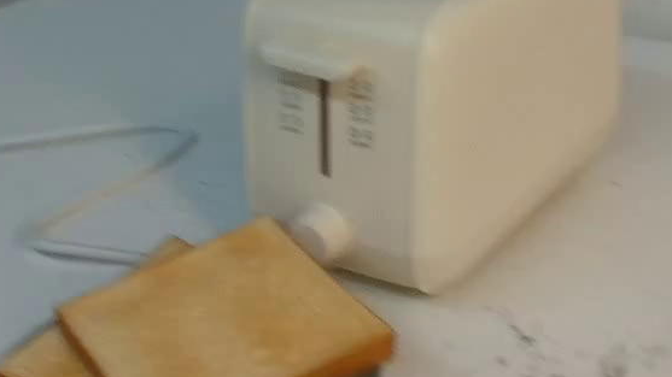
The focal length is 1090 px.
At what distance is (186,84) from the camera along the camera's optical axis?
89.6cm

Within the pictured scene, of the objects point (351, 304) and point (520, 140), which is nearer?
point (351, 304)

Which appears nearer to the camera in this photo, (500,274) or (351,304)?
(351,304)

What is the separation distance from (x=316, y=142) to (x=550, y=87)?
13.5 centimetres

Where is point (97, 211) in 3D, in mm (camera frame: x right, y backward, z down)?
(-155, -711, 15)

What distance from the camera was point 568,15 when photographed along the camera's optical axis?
585 millimetres

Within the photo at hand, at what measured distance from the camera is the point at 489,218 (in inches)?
22.34

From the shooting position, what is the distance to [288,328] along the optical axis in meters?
0.505

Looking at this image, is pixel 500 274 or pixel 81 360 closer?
pixel 81 360

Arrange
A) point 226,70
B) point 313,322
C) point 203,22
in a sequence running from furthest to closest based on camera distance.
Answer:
point 203,22 > point 226,70 > point 313,322

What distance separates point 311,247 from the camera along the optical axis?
0.562 metres

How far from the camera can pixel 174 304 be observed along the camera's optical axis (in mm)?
526

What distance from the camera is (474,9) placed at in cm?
51.6

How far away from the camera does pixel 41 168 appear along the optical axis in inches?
30.58

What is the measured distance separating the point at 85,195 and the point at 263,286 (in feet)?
0.796

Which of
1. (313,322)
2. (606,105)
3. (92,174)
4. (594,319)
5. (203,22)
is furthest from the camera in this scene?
(203,22)

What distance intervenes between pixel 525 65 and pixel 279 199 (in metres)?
0.148

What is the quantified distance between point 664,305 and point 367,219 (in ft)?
0.516

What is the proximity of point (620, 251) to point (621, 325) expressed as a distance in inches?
2.76

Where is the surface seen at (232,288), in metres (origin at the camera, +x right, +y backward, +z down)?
(-0.050, -0.532, 0.048)

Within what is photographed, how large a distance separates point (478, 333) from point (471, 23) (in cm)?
15.7

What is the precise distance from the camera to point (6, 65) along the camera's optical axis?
973 millimetres

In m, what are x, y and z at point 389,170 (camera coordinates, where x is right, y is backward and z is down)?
(0.026, -0.529, -0.009)
